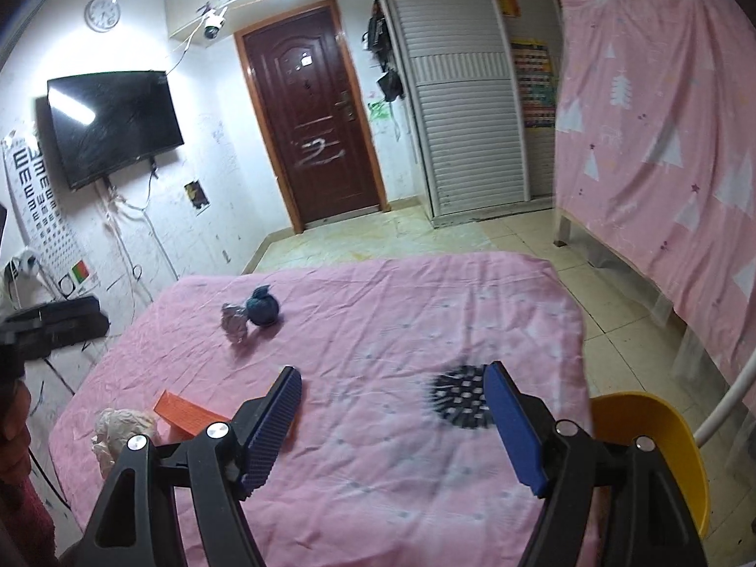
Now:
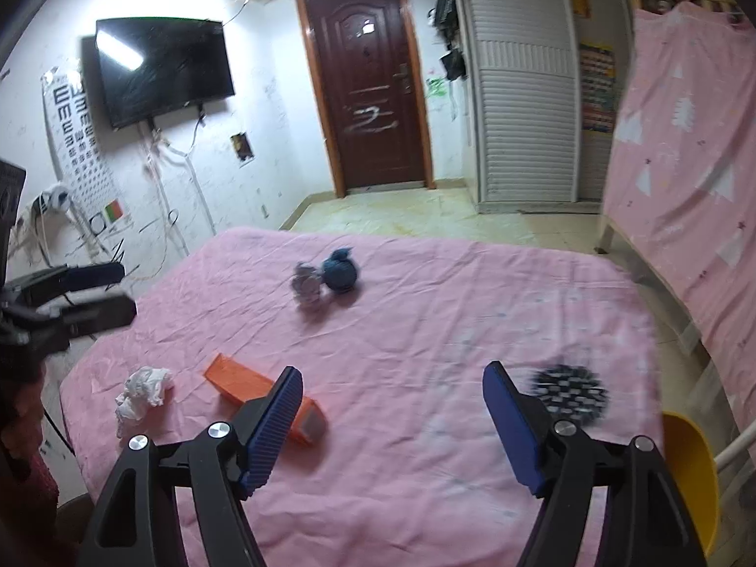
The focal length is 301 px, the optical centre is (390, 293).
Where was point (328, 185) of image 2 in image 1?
[285, 222]
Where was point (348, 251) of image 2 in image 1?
[268, 287]
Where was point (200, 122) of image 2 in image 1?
[153, 175]
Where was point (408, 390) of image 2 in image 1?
[315, 406]
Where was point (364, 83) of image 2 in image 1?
[307, 116]
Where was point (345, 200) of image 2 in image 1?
[304, 235]
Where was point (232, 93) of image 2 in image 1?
[181, 142]
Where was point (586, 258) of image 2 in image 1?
[498, 255]
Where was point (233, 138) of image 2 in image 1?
[186, 187]
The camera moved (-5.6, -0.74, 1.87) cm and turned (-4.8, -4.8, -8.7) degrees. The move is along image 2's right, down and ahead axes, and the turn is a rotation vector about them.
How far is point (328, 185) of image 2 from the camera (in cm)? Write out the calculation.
In image 1: (285, 222)
Lens distortion: small
With the camera's turn undone = (285, 222) rotated by (4.8, 4.8, 8.7) degrees = (324, 184)
Shift in x = 324 - 328 = -4 px, too small to triangulate
Depth: about 262.6 cm
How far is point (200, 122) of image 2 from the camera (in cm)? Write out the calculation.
In image 1: (153, 175)
Lens distortion: too large to triangulate
Depth: about 117.6 cm
